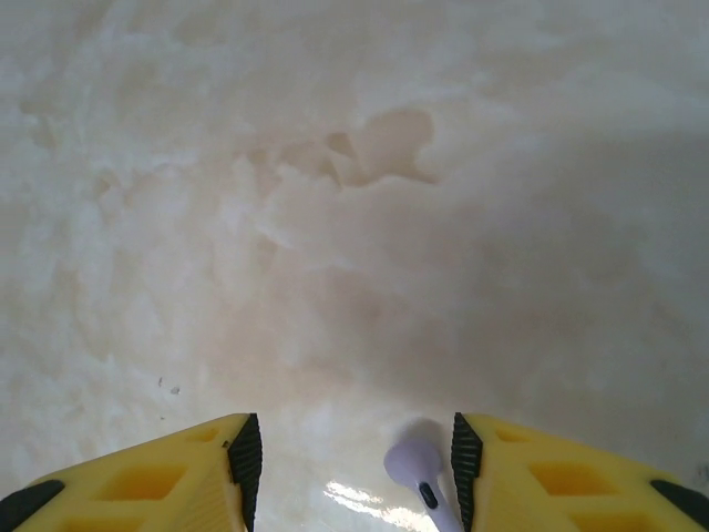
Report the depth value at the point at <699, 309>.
It's about 10.7 cm away.
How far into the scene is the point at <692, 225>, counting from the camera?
Approximately 10.9 cm.
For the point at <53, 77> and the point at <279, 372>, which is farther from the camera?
The point at <53, 77> sits farther back.
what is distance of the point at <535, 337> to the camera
12.3 cm or so.
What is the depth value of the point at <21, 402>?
Roughly 22.9 cm.
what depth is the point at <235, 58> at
Maybe 18.2 cm.
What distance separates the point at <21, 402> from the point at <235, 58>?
Roughly 20.9 cm.
